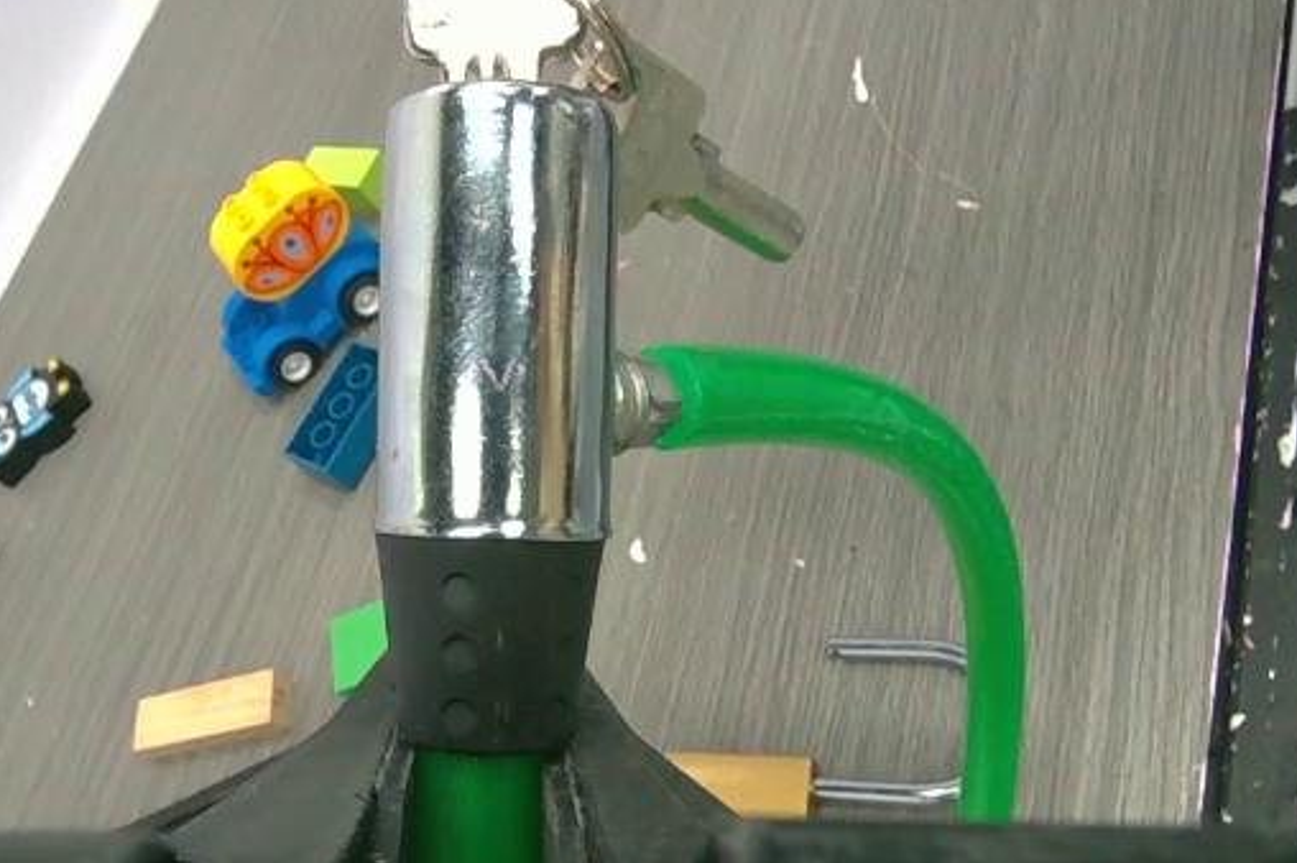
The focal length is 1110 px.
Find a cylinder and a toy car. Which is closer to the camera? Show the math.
Cylinder: pixel (494, 338), depth ~ 9.2 cm
Toy car: pixel (26, 422), depth ~ 62.5 cm
Depths: 9.2 < 62.5
Closer: cylinder
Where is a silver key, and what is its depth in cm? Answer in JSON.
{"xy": [494, 19], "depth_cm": 10.1}
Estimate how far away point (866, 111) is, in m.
0.47
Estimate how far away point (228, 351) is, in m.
0.56
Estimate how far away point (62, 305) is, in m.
0.69
